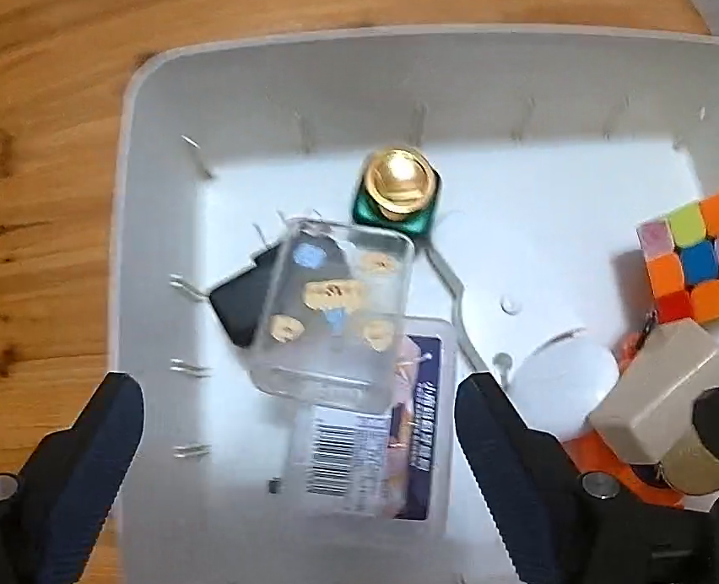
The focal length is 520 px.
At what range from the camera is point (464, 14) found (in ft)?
0.953

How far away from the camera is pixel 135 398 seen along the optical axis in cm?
10.6

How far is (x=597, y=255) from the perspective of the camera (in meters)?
0.253

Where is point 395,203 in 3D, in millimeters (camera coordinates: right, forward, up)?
(15, 215, 37)

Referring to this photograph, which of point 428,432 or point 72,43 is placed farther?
point 72,43

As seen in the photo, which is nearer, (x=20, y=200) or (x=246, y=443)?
(x=246, y=443)

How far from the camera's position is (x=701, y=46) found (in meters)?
0.194

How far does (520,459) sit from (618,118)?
23.5 centimetres

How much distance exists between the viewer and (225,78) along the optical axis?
200 mm

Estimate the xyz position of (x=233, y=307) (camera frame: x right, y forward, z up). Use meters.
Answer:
(-0.050, 0.203, -0.007)

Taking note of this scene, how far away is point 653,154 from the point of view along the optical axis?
267 mm

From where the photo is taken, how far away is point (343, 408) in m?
0.175

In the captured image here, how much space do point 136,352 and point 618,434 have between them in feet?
0.583

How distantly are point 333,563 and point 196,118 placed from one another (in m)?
0.214

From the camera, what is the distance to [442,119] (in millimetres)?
245

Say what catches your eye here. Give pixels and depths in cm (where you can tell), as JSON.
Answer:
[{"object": "white bin", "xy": [462, 67], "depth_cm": 20.9}, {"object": "labelled clear case", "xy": [372, 452]}, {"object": "black charger", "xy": [239, 304], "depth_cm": 20.3}, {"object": "clear sticker box", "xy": [336, 306]}]

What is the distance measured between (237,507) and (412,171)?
0.556 ft

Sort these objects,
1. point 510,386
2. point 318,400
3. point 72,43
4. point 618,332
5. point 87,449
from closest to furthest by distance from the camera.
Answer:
point 87,449 < point 318,400 < point 510,386 < point 618,332 < point 72,43
